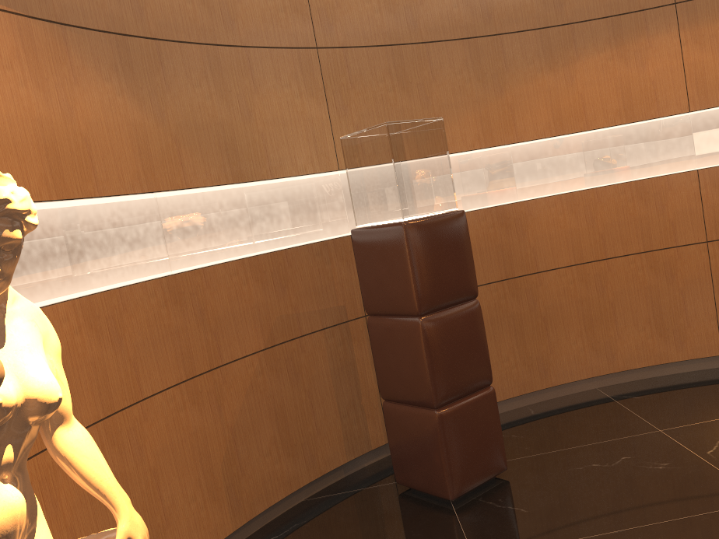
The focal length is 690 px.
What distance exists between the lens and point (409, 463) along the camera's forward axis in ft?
12.3

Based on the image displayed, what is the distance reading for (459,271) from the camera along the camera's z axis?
143 inches

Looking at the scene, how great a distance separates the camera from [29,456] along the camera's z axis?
8.18ft

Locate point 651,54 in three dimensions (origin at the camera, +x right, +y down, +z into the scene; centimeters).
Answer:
(203, -150, 477)

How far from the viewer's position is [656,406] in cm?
446

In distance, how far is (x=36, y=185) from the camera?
272 centimetres

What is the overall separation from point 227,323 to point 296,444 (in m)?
0.84

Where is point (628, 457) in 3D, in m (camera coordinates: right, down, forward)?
(1.48, 1.03, 3.77)

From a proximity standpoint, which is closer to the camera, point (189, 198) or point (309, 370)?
point (189, 198)

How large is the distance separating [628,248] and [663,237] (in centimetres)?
26

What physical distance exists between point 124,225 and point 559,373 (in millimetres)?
3216

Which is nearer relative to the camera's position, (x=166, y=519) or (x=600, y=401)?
(x=166, y=519)

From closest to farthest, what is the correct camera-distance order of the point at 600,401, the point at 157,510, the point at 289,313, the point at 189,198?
the point at 157,510, the point at 189,198, the point at 289,313, the point at 600,401

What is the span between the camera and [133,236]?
3176mm

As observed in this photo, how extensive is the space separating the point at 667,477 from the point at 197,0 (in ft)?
11.3

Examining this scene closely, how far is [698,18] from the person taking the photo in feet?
15.4

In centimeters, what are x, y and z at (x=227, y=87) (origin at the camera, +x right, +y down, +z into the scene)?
(-71, -99, 375)

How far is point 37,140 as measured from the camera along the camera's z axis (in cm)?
276

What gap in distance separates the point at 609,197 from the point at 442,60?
5.03 ft

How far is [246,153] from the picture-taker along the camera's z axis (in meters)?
3.81

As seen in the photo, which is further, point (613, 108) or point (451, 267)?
point (613, 108)

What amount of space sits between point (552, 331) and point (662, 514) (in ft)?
6.25

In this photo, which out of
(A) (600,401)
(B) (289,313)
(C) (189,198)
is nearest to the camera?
(C) (189,198)
